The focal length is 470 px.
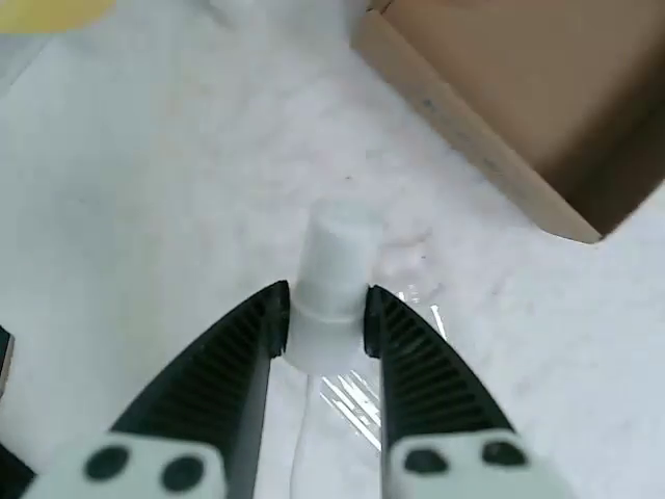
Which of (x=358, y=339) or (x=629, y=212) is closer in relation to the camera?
(x=358, y=339)

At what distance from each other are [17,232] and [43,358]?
0.070 meters

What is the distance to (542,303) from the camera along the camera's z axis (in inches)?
10.94

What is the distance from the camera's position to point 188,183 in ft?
0.821

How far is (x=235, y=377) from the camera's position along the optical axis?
0.100 meters

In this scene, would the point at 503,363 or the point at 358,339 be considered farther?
the point at 503,363

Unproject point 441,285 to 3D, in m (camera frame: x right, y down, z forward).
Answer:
(0.058, 0.021, 0.271)

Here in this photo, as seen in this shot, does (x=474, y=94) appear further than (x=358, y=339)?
Yes

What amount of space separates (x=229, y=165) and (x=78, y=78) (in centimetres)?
8.5

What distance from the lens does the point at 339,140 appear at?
0.252 metres

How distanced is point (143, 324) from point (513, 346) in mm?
215

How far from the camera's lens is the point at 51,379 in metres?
0.262

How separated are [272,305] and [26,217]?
192 millimetres

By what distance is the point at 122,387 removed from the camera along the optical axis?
0.266 metres

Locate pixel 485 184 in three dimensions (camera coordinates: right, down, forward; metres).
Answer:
(0.081, -0.036, 0.262)

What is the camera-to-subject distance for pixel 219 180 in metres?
0.251

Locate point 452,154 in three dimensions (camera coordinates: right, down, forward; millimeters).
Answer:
(62, -52, 257)

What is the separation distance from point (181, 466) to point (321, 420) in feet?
0.715

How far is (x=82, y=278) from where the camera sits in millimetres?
254

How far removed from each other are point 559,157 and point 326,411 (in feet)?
0.648

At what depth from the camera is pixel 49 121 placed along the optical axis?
23.9 cm
